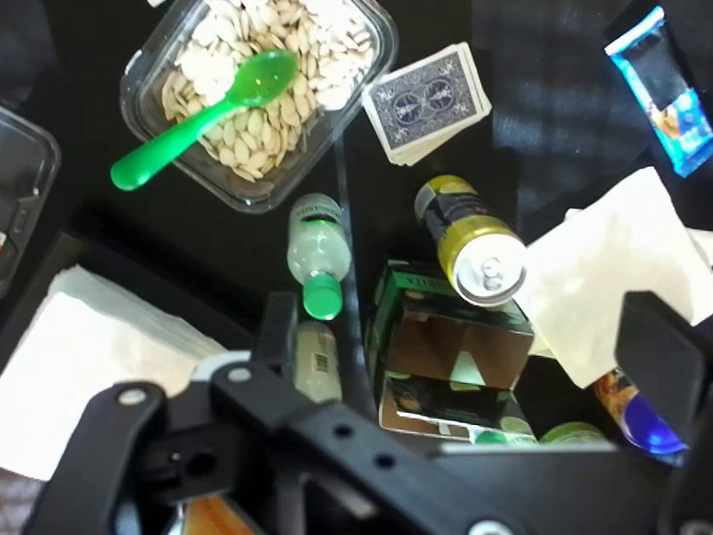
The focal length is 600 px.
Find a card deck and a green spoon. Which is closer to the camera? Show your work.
Card deck: at (429, 101), depth ≈ 51.0 cm
Green spoon: at (189, 138), depth ≈ 42.9 cm
Depths: 42.9 < 51.0
Closer to the camera: green spoon
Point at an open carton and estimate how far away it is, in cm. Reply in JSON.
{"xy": [451, 354], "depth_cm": 48.7}
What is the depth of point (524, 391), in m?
0.647
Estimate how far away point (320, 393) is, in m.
0.470
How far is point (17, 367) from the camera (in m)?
0.489
